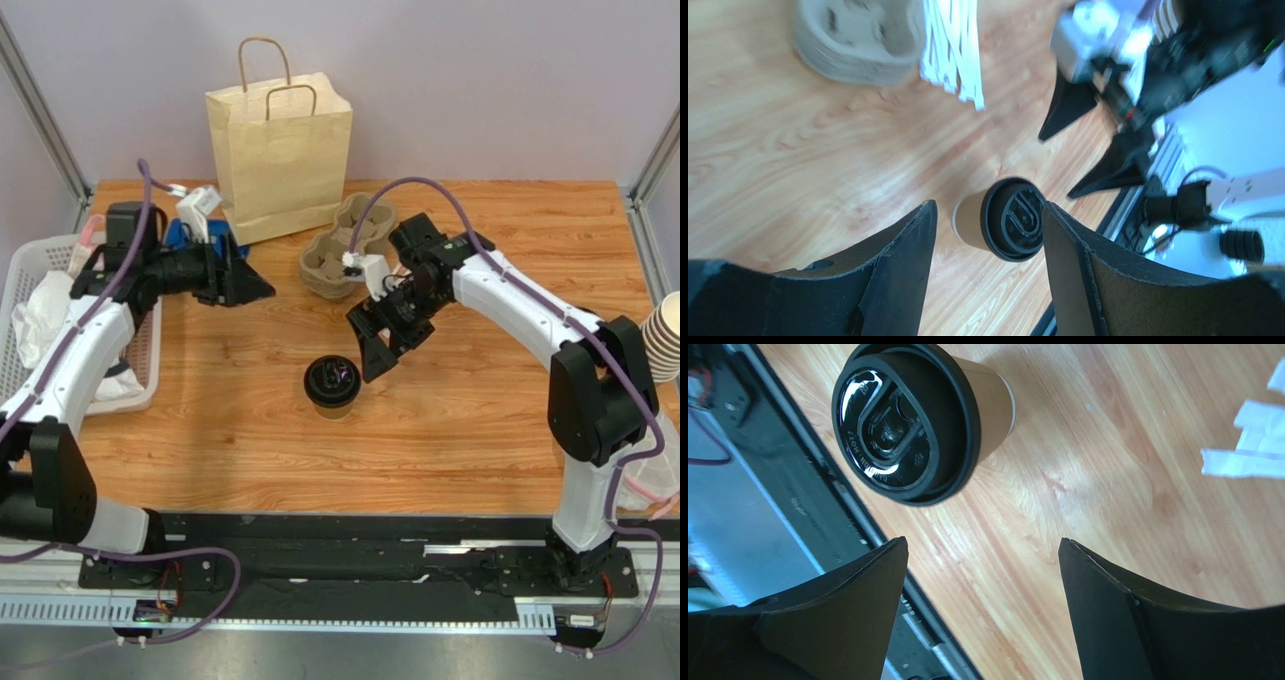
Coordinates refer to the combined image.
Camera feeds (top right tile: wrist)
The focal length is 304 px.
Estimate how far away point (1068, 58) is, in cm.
20.9
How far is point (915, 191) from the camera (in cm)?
35.5
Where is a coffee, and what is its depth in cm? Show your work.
Pixel: (1005, 219)
Opposite edges: (995, 254), (1000, 180)
Span in the image = √((1000 - 995)² + (254 - 180)²) = 74 px
Real span ≈ 7.6 cm
Depth = focal length × real span / span in the image = 304 × 7.6 / 74 = 31.2 cm
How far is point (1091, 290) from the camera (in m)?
0.077
